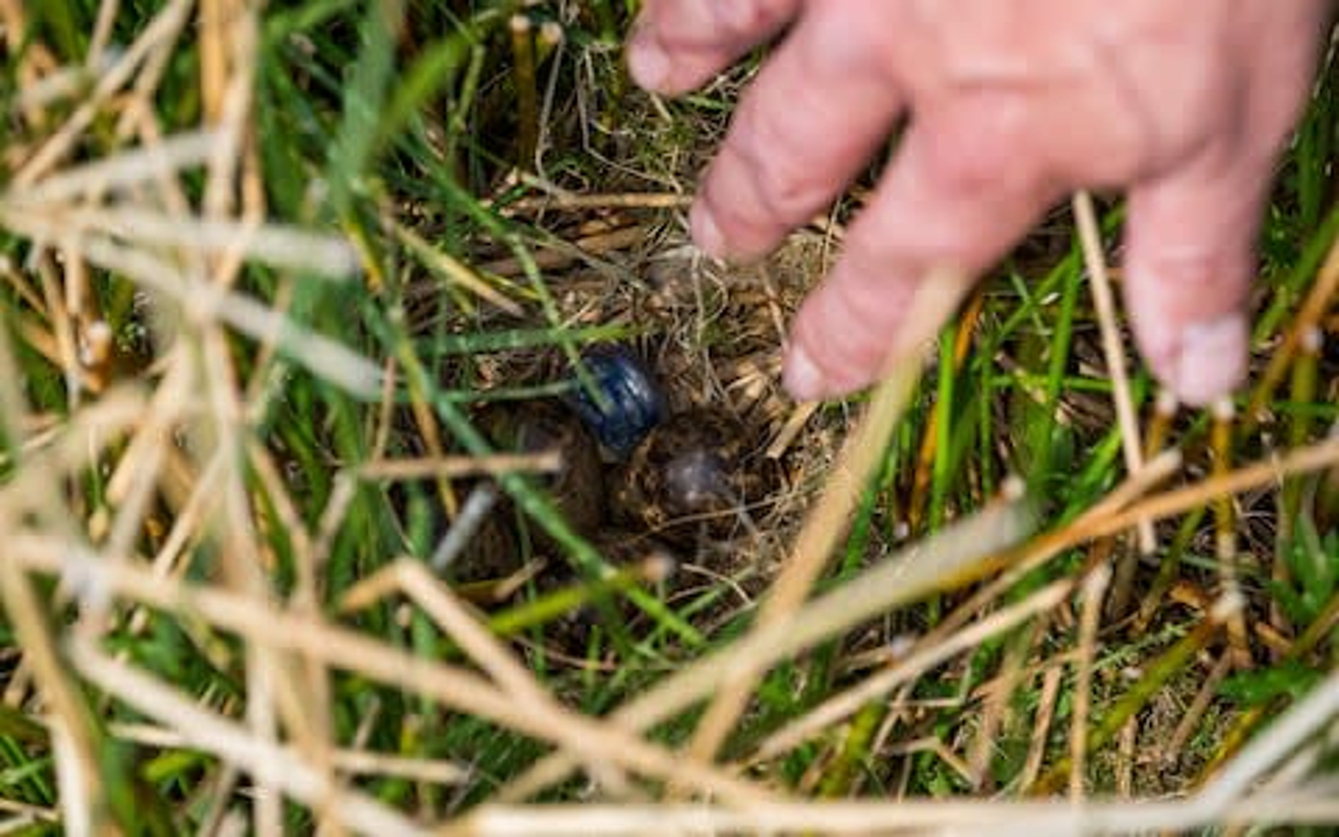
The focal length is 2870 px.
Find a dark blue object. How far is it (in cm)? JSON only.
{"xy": [617, 400], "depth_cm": 51.5}
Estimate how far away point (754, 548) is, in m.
0.50
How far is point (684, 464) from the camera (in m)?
0.50
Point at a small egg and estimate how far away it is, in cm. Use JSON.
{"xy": [687, 478], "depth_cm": 50.2}
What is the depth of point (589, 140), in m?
0.52
